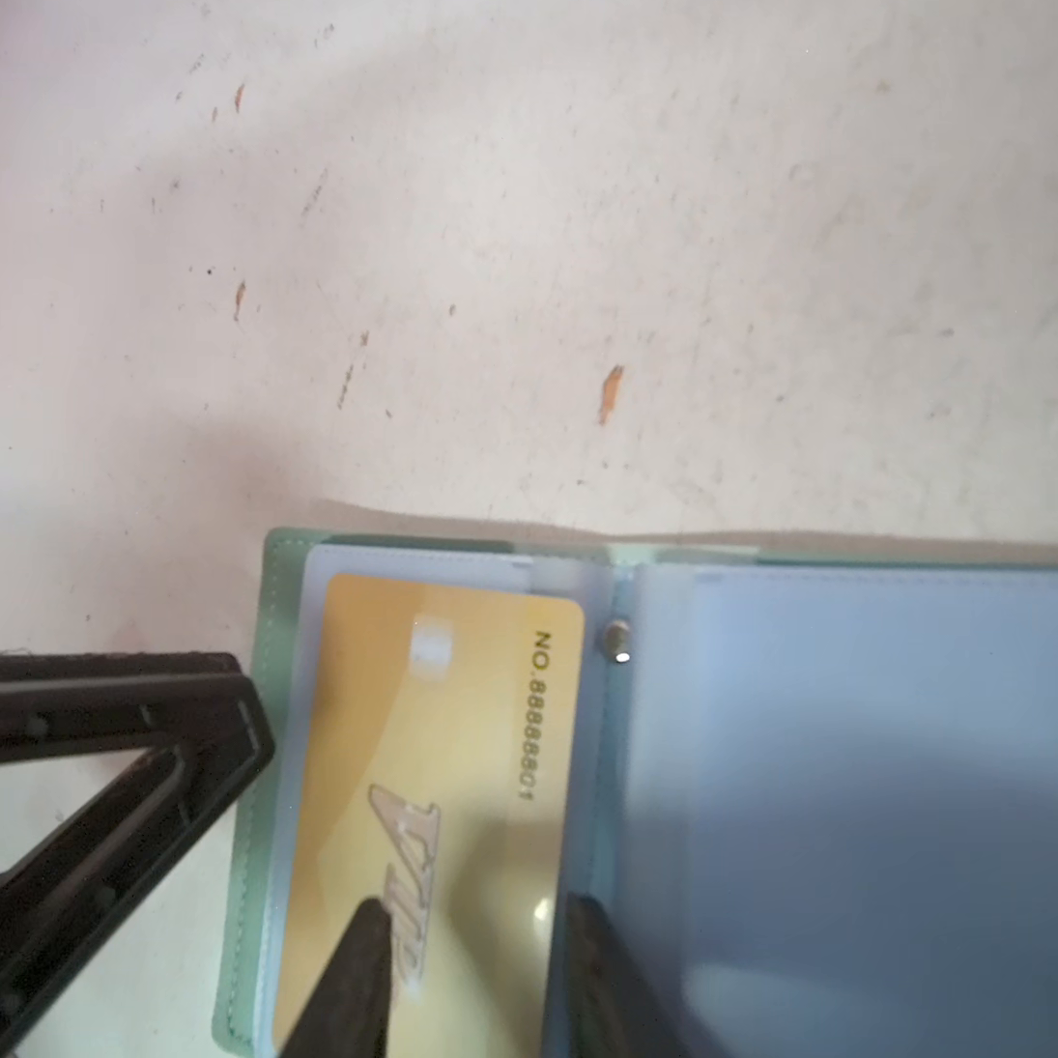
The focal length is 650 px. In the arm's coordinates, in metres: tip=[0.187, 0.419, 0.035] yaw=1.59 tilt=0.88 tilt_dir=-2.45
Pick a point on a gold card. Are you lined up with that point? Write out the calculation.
Gold card: at (444, 696)
Spot straight below the gripper: (500, 914)
Offset right in the image: about -0.009 m
Offset up in the image: about 0.032 m
Image right, in the arm's axes = (cos(yaw), sin(yaw)) = (cos(1.59), sin(1.59)) = (-0.019, 1.000)
Image up, in the arm's axes = (-sin(yaw), cos(yaw)) = (-1.000, -0.019)
Move = offset right * image right + offset up * image up = -0.009 * (-0.019, 1.000) + 0.032 * (-1.000, -0.019) = (-0.032, -0.010) m
New position = tip + move = (0.187, 0.419) + (-0.032, -0.010) = (0.155, 0.409) m
Distance to move = sqrt((-0.032)^2 + (-0.010)^2) = 0.034 m
Lined up (within 0.02 m)? 0.034 >= 0.02, so no
